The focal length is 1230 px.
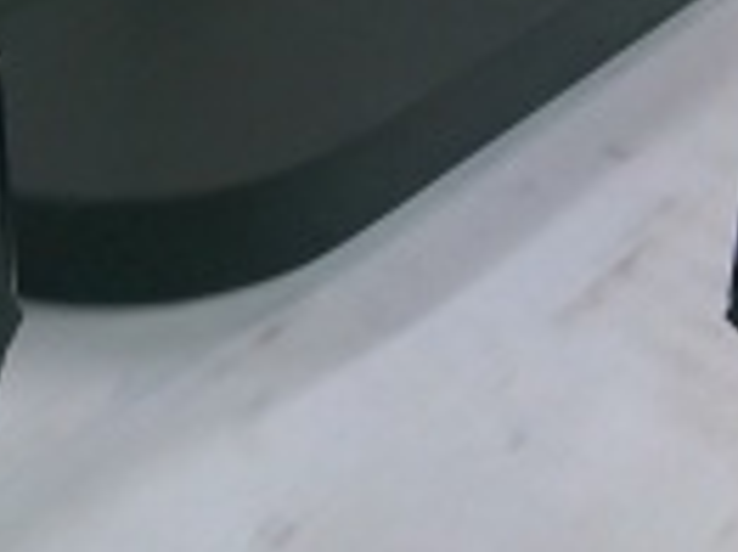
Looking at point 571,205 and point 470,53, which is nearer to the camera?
point 571,205

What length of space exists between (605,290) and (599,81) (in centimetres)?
6.7

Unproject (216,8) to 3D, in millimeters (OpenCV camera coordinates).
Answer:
(-38, -67, 298)

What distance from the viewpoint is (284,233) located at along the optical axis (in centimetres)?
23.5

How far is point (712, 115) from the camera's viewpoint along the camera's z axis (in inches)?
11.51

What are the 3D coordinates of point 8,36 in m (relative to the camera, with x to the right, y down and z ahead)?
(-0.086, -0.057, 0.280)

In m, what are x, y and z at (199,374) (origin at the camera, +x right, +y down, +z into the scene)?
(-0.031, 0.018, 0.225)

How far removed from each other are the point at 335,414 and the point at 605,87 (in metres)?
0.117

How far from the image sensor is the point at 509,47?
0.256 m

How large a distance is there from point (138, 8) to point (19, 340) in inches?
4.11

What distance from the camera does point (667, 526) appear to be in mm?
217

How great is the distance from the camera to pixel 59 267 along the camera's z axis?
223 mm

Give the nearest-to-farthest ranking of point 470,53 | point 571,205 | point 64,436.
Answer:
point 64,436, point 571,205, point 470,53

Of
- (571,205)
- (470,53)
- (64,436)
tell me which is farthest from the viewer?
(470,53)

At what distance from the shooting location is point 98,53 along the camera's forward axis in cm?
28.0

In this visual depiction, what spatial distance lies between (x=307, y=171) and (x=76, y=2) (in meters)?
0.102

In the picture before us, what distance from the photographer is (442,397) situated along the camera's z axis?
229 mm

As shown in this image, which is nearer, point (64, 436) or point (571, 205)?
point (64, 436)

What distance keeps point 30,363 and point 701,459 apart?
0.121 meters

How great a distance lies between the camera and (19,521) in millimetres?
202

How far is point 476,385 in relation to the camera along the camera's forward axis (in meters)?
0.232

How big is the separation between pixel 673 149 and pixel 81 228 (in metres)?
0.139
